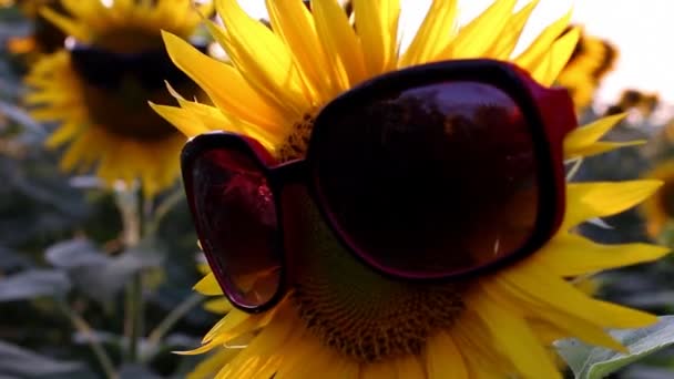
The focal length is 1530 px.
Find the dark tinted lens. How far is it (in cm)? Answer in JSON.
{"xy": [430, 177], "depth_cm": 47.1}
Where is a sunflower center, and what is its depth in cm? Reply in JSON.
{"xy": [358, 293], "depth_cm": 51.3}
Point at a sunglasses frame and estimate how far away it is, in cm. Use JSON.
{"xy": [490, 72], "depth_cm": 44.9}
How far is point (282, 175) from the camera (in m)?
0.491
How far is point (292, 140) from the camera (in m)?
0.517
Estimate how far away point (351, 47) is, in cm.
50.3
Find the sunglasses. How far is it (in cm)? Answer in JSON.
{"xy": [394, 180], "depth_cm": 47.9}
